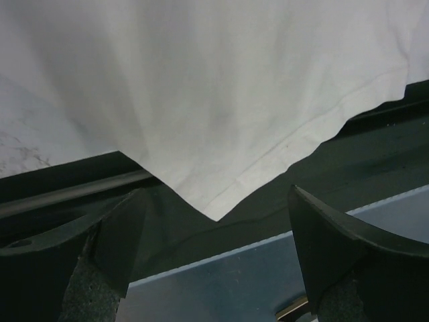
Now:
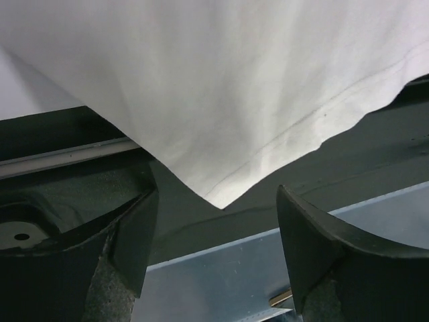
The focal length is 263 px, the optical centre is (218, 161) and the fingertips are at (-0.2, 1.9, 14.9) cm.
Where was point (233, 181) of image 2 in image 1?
[223, 199]
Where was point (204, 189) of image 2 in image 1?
[201, 205]
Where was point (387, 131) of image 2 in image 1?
[344, 154]
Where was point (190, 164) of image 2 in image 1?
[189, 186]
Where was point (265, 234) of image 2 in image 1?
[259, 244]
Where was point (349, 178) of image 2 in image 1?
[322, 194]
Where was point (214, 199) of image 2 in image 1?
[210, 213]
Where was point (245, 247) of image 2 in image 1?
[242, 257]
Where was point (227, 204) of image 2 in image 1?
[221, 217]
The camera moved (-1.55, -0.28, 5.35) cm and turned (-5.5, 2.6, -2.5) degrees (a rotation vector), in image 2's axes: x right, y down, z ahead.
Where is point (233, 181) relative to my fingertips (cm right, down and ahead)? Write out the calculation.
In image 1: (223, 199)
Lens distortion: small
Without the rotation = (223, 199) rotated by (5.5, -2.6, 2.5) degrees = (210, 173)
Disparity in x = 210 − 233 = -23 px
Pixels from centre = 210 − 218 = -8 px
Depth = (focal length × move right − pixels from centre × move ahead) / disparity = (263 × (-1.55) − (-8) × 5.35) / (-23) = (-407.65 − (-42.8)) / (-23) = -364.85 / (-23) = 15.9 cm
Right of the camera = (x − centre x) × depth / focal length = (233 − 218) × 15.9 / 263 = 0.9 cm
Down from the camera = (y − centre y) × depth / focal length = (181 − 161) × 15.9 / 263 = 1.2 cm
Offset = (right, down, depth) − fingertips = (0.9, 1.2, 15.9) − (-0.2, 1.9, 14.9) = (1.1, -0.7, 1.0) cm
Between the fingers? maybe
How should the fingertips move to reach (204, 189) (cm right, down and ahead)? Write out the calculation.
In image 1: (201, 205)
Lens distortion: small
Without the rotation = (201, 205) rotated by (5.5, -2.6, 2.5) degrees = (188, 178)
Disparity in x = 188 − 204 = -16 px
Pixels from centre = 188 − 218 = -30 px
Depth = (focal length × move right − pixels from centre × move ahead) / disparity = (263 × (-1.55) − (-30) × 5.35) / (-16) = (-407.65 − (-160.5)) / (-16) = -247.15 / (-16) = 15.4 cm
Right of the camera = (x − centre x) × depth / focal length = (204 − 218) × 15.4 / 263 = -0.8 cm
Down from the camera = (y − centre y) × depth / focal length = (189 − 161) × 15.4 / 263 = 1.6 cm
Offset = (right, down, depth) − fingertips = (-0.8, 1.6, 15.4) − (-0.2, 1.9, 14.9) = (-0.6, -0.3, 0.5) cm
Between the fingers? maybe
